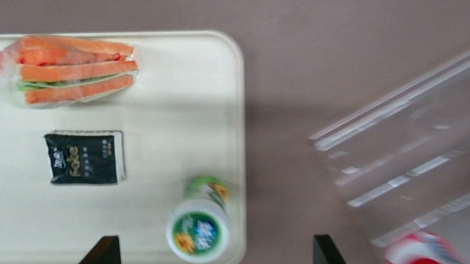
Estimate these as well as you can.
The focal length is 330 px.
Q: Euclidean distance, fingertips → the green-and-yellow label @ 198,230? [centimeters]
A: Around 14.3 cm to the green-and-yellow label @ 198,230.
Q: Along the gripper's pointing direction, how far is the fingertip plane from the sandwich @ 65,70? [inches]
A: Around 5.0 in to go.
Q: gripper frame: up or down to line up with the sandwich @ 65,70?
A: Shift up.
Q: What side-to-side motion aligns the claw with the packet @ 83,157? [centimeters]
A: It comes to 15.2 cm left.
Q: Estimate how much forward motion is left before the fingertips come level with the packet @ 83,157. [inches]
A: The packet @ 83,157 is 7.1 in ahead.
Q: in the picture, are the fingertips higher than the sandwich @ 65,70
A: No.
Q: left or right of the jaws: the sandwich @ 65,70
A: The sandwich @ 65,70? left.
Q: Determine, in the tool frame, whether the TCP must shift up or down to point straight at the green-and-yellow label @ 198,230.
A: Go down.
